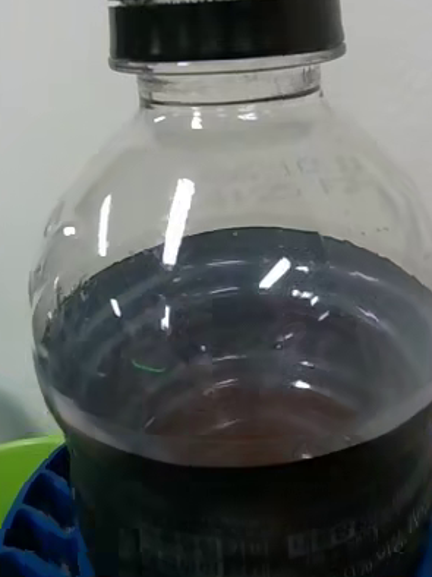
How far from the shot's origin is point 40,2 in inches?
11.63

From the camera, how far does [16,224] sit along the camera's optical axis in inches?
14.31

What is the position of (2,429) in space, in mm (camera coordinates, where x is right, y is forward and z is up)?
(-164, 460, -108)

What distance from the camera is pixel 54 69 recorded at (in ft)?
1.009

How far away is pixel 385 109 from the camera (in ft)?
0.892

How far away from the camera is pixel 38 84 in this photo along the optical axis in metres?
0.315

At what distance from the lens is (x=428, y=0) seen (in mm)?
244

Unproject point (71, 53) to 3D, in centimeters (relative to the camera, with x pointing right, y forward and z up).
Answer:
(-7.6, 30.0, 12.4)

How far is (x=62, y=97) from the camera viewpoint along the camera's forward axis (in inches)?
12.30

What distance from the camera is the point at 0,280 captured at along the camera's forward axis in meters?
0.388

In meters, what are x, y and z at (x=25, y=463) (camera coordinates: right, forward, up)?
(-0.106, 0.335, -0.098)

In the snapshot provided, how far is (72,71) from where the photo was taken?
0.994ft
